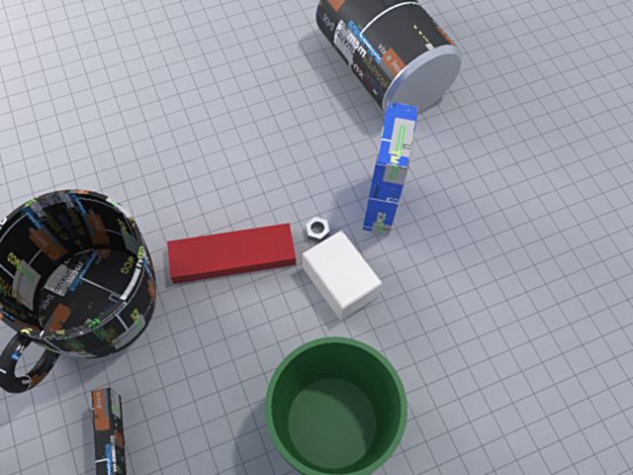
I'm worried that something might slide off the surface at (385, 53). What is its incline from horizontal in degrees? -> 43 degrees
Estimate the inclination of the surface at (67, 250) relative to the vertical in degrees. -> 11 degrees
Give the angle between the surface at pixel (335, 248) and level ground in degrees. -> 0 degrees
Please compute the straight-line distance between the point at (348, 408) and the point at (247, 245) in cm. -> 13 centimetres
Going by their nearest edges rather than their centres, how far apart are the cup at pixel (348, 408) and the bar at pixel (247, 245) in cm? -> 8 centimetres
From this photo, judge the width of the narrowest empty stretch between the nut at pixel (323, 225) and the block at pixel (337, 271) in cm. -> 1 centimetre
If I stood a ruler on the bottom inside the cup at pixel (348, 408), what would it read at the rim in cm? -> 5 centimetres
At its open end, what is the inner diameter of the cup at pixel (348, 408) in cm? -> 8 centimetres
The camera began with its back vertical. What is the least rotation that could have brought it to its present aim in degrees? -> 64 degrees
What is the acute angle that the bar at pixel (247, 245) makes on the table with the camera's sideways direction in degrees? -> 10 degrees
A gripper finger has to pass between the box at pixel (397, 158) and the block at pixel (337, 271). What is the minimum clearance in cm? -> 2 centimetres
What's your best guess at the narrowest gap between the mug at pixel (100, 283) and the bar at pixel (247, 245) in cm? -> 1 centimetre
